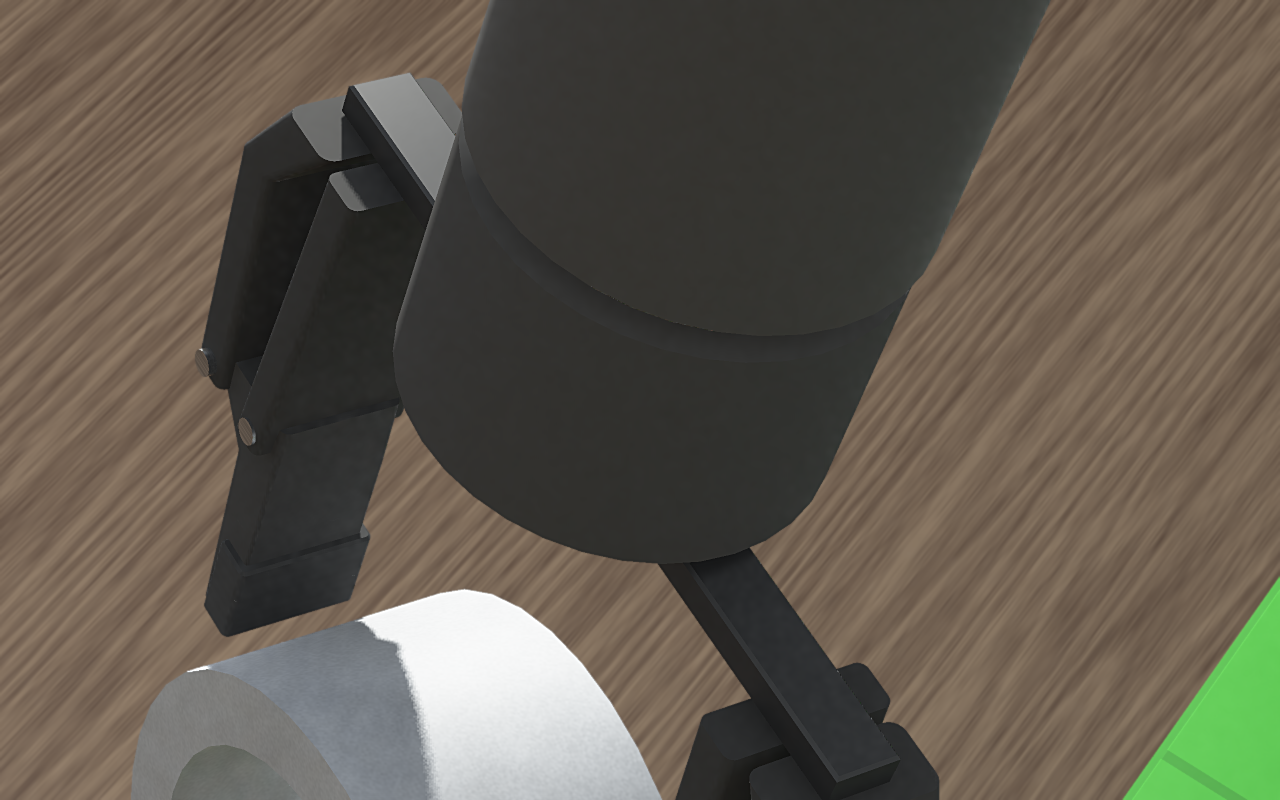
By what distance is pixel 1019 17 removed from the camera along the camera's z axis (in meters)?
0.442

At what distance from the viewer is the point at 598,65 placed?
1.460ft

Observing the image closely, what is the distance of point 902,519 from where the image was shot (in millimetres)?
1720

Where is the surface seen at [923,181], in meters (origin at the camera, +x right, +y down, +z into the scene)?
(0.034, -0.026, 0.456)

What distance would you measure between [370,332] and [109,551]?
1094mm

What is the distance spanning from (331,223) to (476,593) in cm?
9.1

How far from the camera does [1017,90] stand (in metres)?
1.891

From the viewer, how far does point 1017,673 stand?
1.678 meters

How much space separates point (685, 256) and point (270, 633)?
1.196 m

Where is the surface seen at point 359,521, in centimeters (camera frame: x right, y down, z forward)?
(-4.6, 2.0, 61.5)

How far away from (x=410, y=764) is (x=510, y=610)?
0.043 m

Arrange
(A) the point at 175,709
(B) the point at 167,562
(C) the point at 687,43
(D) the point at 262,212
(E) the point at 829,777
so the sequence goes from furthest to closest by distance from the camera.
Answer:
1. (B) the point at 167,562
2. (A) the point at 175,709
3. (D) the point at 262,212
4. (E) the point at 829,777
5. (C) the point at 687,43

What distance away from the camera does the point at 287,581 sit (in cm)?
61.3

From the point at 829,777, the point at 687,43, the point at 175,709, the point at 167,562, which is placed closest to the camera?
the point at 687,43

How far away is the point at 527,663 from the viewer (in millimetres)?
593

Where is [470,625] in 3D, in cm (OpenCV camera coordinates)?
(-2.7, 3.6, 60.1)

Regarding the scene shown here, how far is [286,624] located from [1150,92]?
1.806 ft

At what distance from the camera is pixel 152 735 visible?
62.0 cm

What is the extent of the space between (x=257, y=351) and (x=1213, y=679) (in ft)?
0.931

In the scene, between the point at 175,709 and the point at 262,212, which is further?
the point at 175,709

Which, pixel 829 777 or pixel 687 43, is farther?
pixel 829 777

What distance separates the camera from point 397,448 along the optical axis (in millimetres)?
1704

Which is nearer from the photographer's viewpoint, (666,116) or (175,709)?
(666,116)
